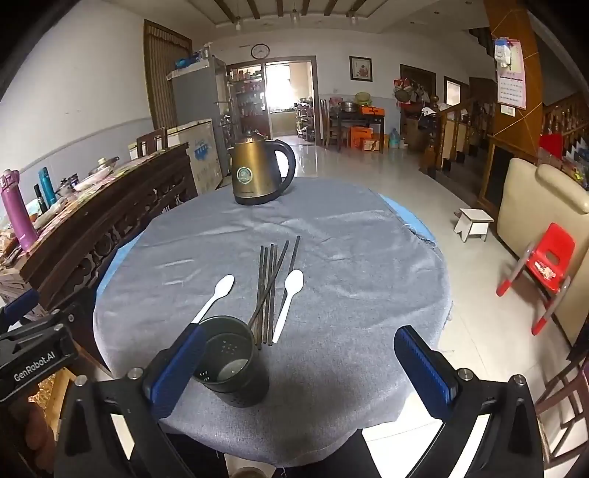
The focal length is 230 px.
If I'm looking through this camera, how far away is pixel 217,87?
115.7 inches
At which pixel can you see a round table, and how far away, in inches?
349,257, 17.7 inches
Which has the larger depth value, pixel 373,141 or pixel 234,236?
pixel 373,141
